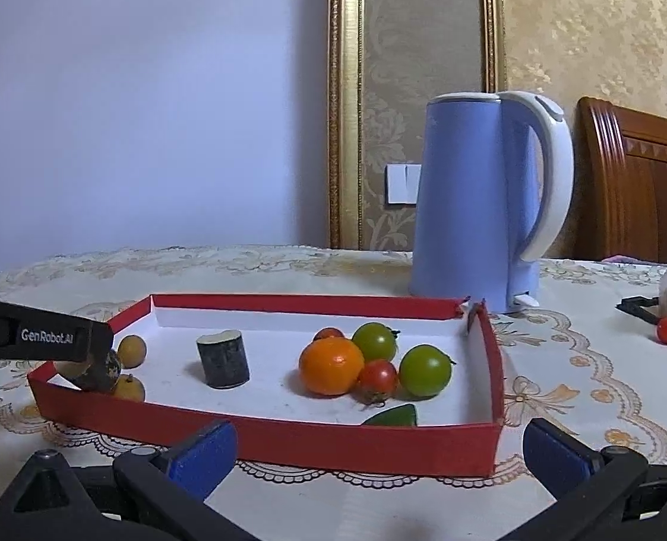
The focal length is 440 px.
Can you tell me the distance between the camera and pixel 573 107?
3.184ft

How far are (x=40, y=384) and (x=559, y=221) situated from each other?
0.449 metres

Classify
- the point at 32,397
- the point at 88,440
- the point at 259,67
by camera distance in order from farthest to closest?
the point at 259,67 > the point at 32,397 > the point at 88,440

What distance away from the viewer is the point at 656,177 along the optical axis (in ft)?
2.997

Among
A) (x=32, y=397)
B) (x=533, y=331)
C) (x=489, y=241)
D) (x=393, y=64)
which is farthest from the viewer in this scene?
(x=393, y=64)

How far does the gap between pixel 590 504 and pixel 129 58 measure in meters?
1.237

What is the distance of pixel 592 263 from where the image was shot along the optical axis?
0.638 metres

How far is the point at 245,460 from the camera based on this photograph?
226 mm

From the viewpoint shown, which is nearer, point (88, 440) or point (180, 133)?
point (88, 440)

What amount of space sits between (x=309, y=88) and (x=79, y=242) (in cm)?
72.2

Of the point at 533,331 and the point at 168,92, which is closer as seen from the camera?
the point at 533,331

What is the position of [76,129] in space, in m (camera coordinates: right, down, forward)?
(-0.693, -0.390, 1.007)

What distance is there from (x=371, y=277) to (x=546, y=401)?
0.337 meters

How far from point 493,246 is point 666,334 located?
0.647ft

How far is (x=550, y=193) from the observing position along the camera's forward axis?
1.187ft

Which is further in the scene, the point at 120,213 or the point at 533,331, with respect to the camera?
the point at 120,213

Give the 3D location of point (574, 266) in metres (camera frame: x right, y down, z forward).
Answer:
(0.370, -0.013, 0.615)

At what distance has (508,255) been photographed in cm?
42.1

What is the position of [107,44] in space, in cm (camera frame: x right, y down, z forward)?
(-60.8, -60.8, 96.0)

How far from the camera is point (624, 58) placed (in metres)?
0.933

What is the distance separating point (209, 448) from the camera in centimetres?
10.8

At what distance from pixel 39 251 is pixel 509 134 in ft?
3.993

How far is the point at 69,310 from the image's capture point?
1.625 feet
